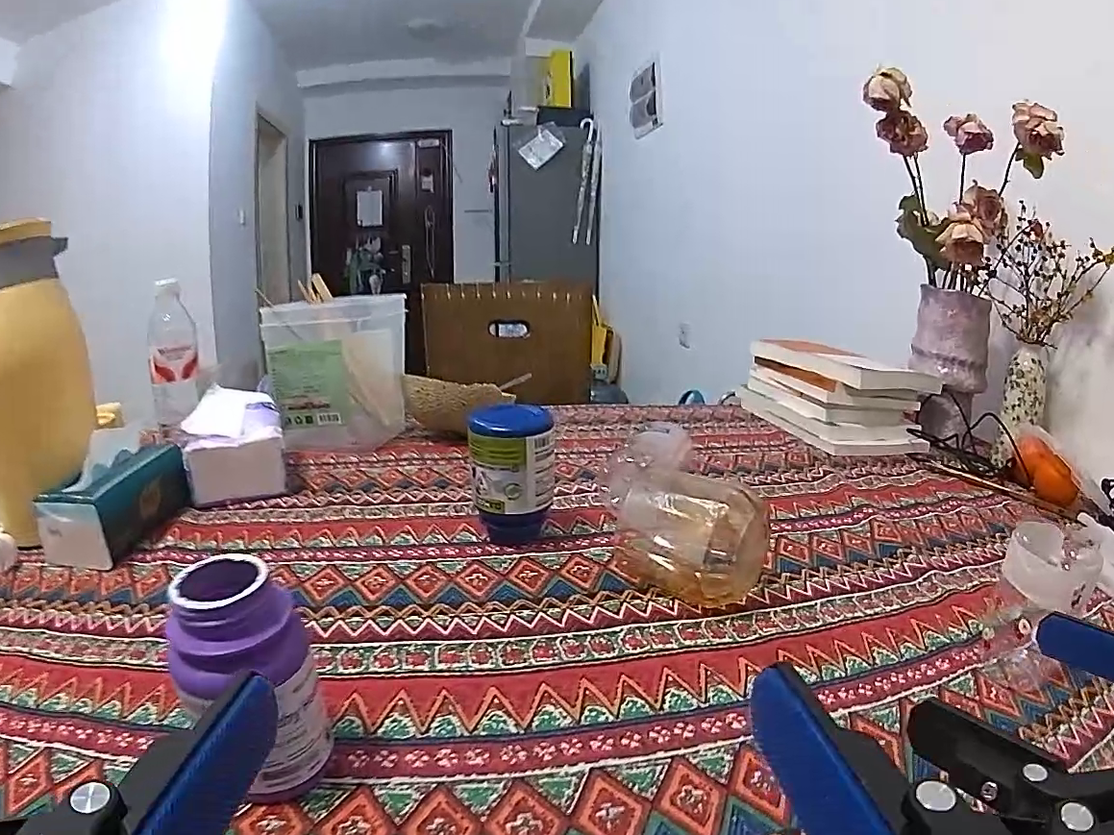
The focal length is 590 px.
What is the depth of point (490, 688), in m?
0.302
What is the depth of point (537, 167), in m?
2.846
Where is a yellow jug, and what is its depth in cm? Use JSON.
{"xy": [27, 382], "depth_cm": 39.2}
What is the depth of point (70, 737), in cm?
23.5
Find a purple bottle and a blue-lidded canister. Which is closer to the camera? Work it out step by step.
Purple bottle: pixel (230, 622), depth: about 19.6 cm
Blue-lidded canister: pixel (513, 435), depth: about 40.8 cm
Depths: 19.6 < 40.8
Closer: purple bottle
